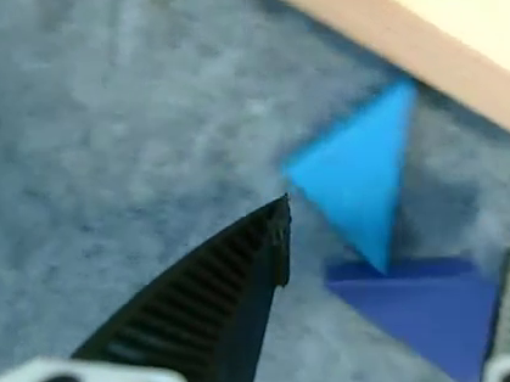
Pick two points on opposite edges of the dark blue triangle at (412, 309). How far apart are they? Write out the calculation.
Real span ~ 2.6 cm
Edges: (393, 337), (449, 258)
Span in pixels = sqrt((449 - 393)**2 + (337 - 258)**2) = 97 px
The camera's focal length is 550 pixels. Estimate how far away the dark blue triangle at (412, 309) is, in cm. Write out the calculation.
Distance from the camera = focal length * real span / span in pixels = 550 * 2.6 / 97 = 14.7 cm
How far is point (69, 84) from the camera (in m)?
0.130
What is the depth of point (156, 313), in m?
0.092
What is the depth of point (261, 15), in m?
0.120
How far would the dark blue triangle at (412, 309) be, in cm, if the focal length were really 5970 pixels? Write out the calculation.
Distance from the camera = focal length * real span / span in pixels = 5970 * 2.6 / 97 = 160.0 cm
